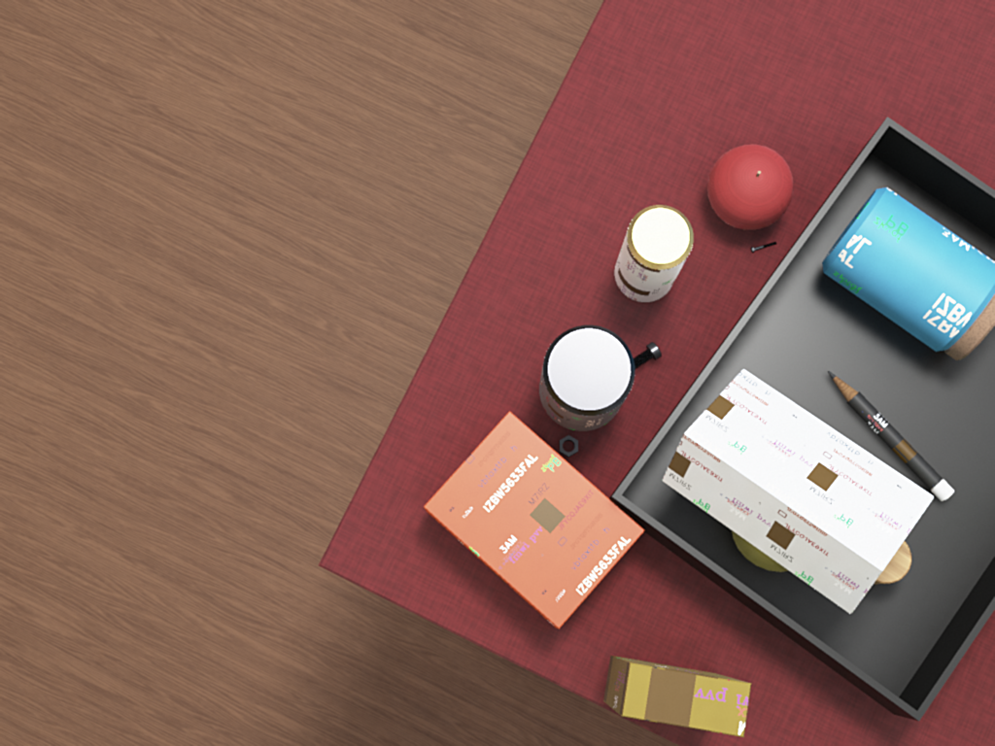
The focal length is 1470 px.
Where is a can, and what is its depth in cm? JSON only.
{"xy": [653, 253], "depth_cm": 116.6}
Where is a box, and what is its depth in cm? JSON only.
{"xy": [677, 695], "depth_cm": 106.5}
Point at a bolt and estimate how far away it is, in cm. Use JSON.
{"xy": [647, 355], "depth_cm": 127.6}
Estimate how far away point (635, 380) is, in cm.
128.5
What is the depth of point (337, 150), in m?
2.07
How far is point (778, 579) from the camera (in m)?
1.25
